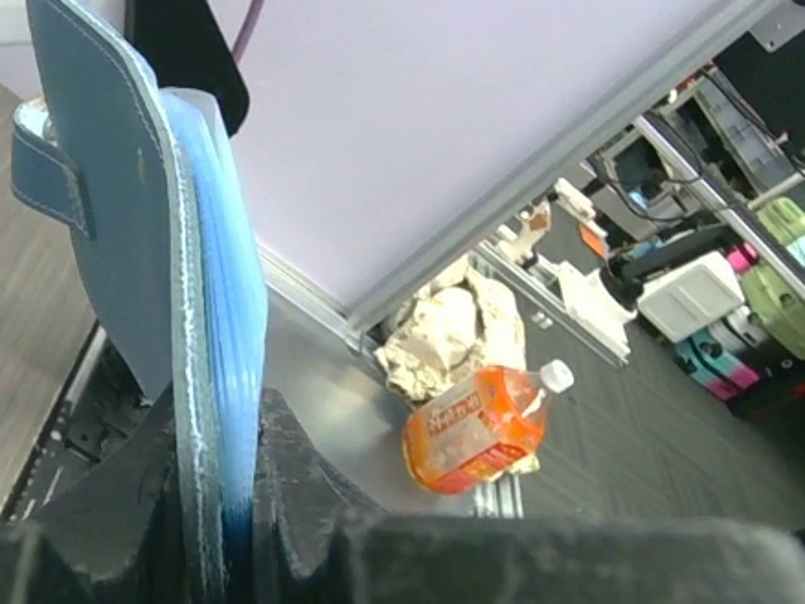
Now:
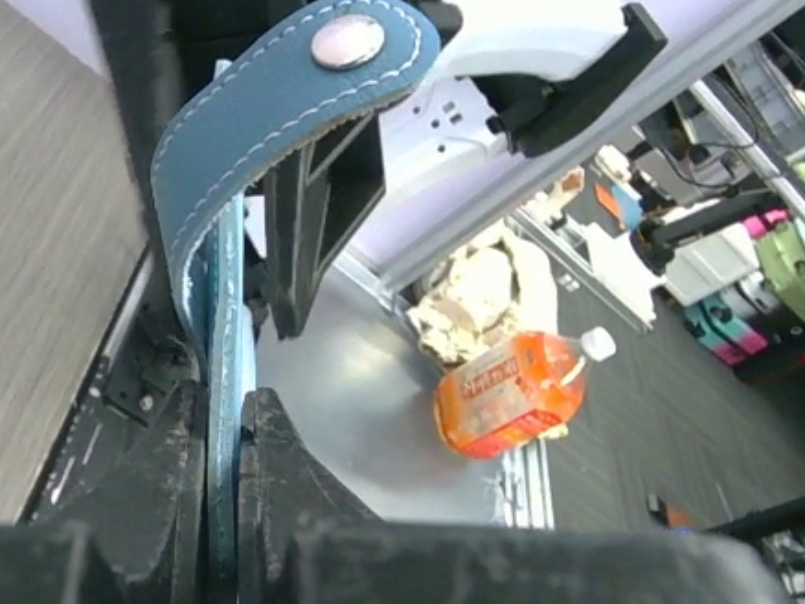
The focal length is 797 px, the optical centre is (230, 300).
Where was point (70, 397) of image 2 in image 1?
[31, 442]
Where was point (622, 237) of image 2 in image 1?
[592, 274]
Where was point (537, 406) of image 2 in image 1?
[500, 439]
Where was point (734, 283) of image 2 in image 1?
[721, 318]
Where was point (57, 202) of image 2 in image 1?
[22, 253]
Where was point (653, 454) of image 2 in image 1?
[649, 492]
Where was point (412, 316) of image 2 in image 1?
[379, 356]
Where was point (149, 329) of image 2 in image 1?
[111, 373]
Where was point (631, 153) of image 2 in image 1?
[586, 190]
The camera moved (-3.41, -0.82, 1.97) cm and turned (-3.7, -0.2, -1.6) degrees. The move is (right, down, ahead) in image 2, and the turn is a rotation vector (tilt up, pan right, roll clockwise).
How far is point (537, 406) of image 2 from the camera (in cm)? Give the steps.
Same point in image 1: (500, 439)
Lens distortion: small
Without the rotation = (500, 439) rotated by (3.7, 0.2, 1.6) degrees = (497, 394)
Parallax in x = 497 - 537 = -40 px
Pixels from centre = 497 - 230 = 267 px
Depth = (focal length * move right - pixels from centre * move ahead) / parallax = (797 * (-3.41) - 267 * 1.97) / (-40) = (-2717.77 - 525.99) / (-40) = -3243.76 / (-40) = 81.1 cm
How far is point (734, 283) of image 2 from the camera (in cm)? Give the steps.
Same point in image 1: (721, 318)
Lens distortion: small
Without the rotation = (721, 318) rotated by (3.7, 0.2, 1.6) degrees = (725, 280)
Parallax in x = 725 - 734 = -9 px, too small to triangulate
Estimated depth ≈ 408.1 cm
